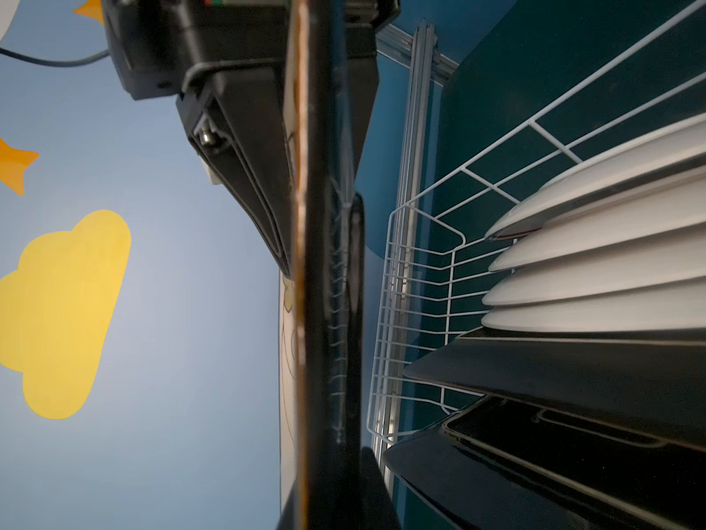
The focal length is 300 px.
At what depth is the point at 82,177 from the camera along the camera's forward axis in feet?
1.25

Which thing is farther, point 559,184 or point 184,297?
point 184,297

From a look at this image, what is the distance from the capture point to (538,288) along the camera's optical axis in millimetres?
178

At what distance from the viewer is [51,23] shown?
408 mm

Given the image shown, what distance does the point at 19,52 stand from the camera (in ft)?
1.26

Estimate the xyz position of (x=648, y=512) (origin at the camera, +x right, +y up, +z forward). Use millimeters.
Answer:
(108, -84, 107)

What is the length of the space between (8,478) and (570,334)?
554 millimetres

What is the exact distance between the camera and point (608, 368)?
127 millimetres

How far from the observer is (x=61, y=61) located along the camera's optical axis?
402 mm

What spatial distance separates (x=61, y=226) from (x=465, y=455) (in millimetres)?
503

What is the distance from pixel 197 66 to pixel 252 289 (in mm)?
392

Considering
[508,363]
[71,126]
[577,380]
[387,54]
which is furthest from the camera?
[387,54]

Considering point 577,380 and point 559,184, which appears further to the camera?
point 559,184

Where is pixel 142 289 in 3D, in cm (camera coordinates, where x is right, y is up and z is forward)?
(-28.8, -3.3, 38.4)

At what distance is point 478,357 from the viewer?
176 mm

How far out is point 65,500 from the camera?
0.997 ft

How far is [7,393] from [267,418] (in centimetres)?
30.7

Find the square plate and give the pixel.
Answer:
(315, 230)
